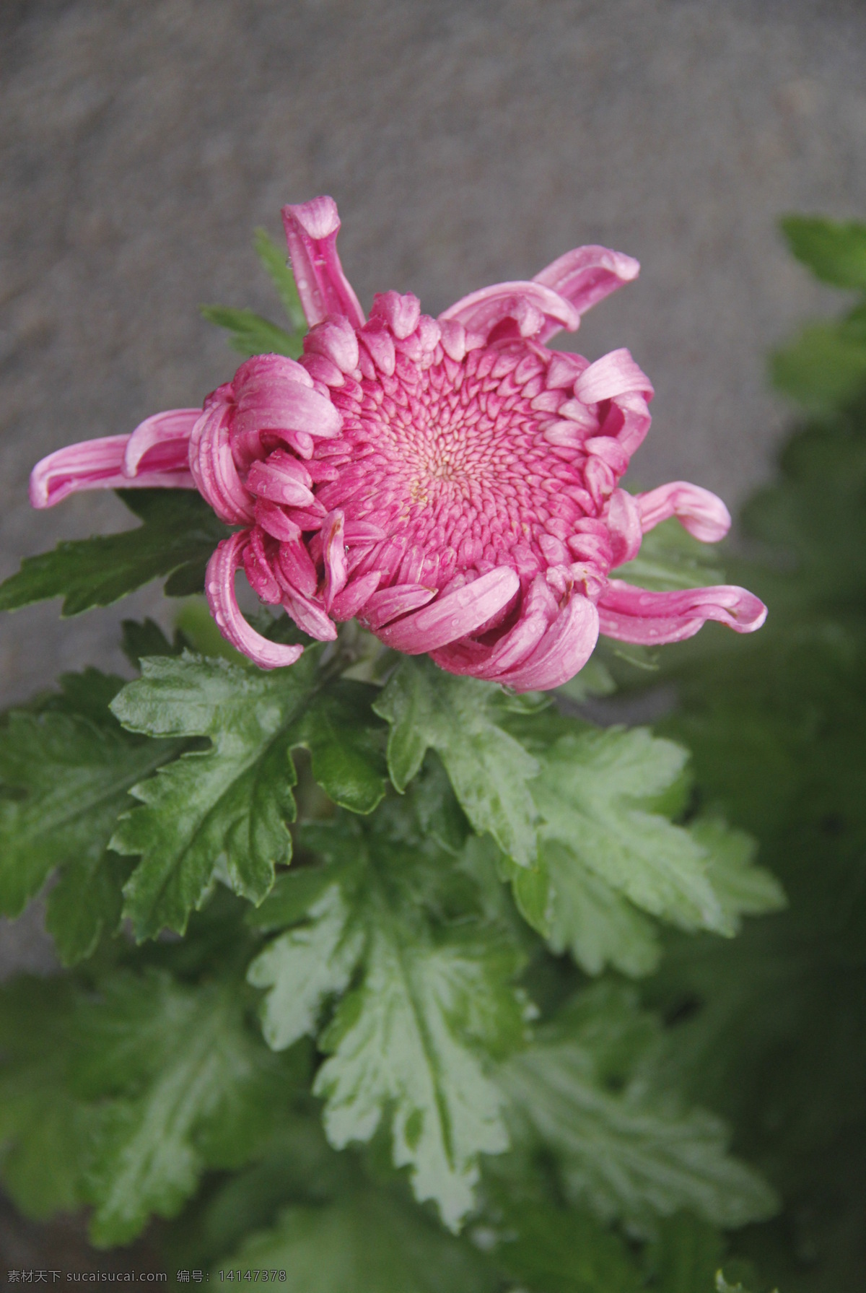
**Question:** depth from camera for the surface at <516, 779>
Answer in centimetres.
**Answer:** About 24.7 cm

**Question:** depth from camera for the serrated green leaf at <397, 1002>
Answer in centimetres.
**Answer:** About 27.3 cm

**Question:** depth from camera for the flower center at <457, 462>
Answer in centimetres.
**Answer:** About 23.6 cm

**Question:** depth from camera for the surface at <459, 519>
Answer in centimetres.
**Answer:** About 23.2 cm

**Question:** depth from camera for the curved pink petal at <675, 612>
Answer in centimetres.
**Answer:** About 23.8 cm

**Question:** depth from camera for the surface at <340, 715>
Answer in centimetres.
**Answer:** About 25.2 cm

